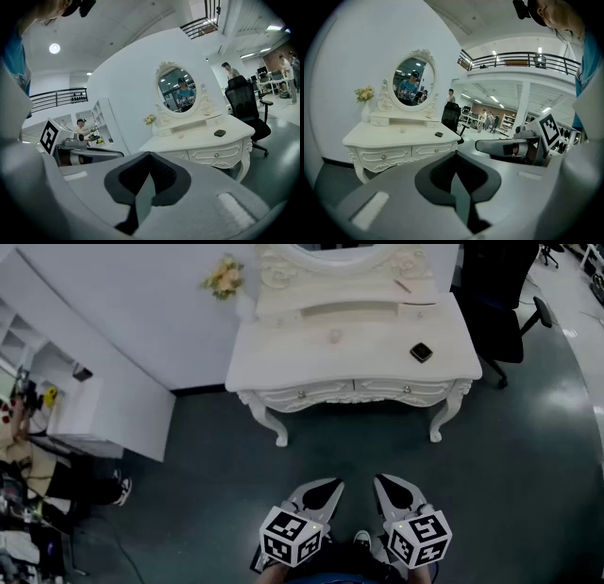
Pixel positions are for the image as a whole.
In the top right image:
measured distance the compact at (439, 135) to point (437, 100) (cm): 47.0
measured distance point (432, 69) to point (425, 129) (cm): 72.1
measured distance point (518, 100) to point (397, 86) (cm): 487.6
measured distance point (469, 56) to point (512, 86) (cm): 245.1
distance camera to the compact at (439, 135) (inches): 25.3
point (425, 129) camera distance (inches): 27.3
